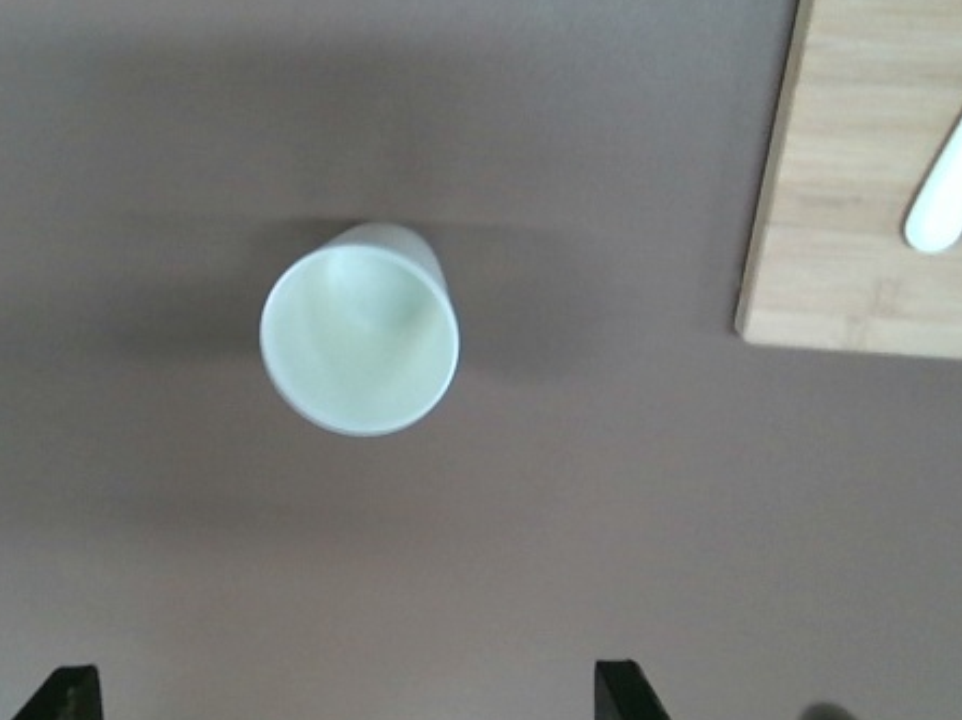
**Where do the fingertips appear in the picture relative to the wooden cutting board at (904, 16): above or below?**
Below.

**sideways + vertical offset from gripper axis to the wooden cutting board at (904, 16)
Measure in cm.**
20.5 centimetres right, then 17.7 centimetres up.

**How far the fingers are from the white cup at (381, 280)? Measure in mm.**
Roughly 245 millimetres.

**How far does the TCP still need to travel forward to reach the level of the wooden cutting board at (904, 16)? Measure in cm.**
Approximately 17.4 centimetres.

